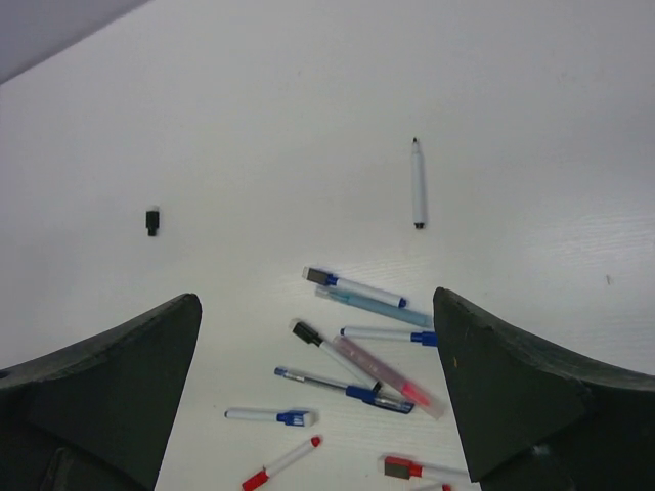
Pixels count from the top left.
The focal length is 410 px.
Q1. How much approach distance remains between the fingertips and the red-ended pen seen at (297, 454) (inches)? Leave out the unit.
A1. 0.8

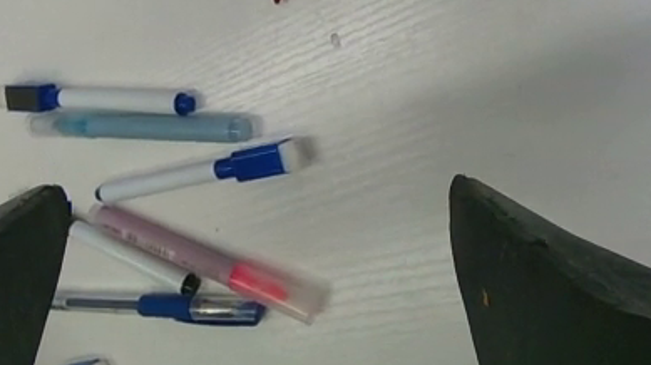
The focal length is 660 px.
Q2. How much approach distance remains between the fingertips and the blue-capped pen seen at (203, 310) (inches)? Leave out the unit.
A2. 1.5

